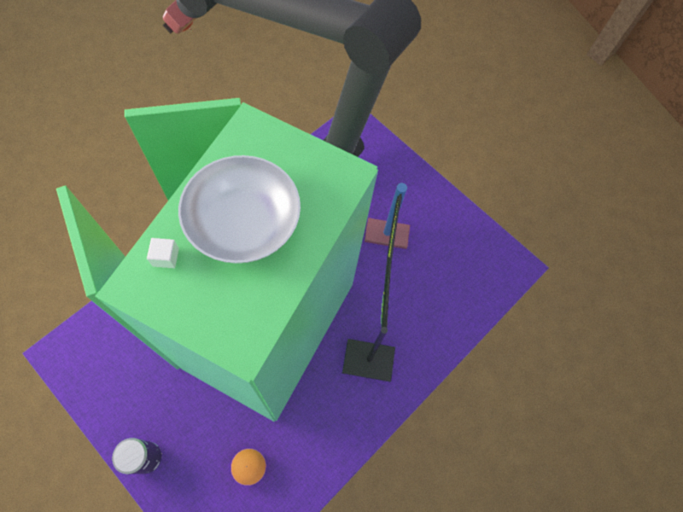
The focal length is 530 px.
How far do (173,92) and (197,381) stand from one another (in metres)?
1.879

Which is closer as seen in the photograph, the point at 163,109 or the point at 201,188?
the point at 201,188

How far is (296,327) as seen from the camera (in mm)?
822

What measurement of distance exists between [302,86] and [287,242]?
83.31 inches

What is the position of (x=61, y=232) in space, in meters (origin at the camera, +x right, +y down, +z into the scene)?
(-1.234, -0.103, 2.330)

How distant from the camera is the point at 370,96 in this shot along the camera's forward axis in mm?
1033

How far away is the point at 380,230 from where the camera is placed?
1376mm

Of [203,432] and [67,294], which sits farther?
[67,294]

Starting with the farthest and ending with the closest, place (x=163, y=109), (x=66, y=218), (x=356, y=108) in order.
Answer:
(x=356, y=108) → (x=163, y=109) → (x=66, y=218)

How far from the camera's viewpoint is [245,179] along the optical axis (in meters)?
0.796

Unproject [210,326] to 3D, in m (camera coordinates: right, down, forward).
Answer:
(-0.178, 0.096, 0.720)

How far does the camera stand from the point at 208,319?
0.724m

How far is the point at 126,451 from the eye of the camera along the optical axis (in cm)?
104.1

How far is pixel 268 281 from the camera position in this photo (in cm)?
75.0

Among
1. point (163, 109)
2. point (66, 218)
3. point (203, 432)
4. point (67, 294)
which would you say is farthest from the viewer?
point (67, 294)

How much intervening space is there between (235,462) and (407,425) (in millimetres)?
1131

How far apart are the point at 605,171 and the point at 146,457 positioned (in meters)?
2.443

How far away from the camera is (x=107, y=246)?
0.914 metres

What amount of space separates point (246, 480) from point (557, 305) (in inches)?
67.01

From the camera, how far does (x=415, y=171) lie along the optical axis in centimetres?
146.8

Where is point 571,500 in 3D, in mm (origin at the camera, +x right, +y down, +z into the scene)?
(880, 935, 2025)

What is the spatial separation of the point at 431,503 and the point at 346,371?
1.062 meters
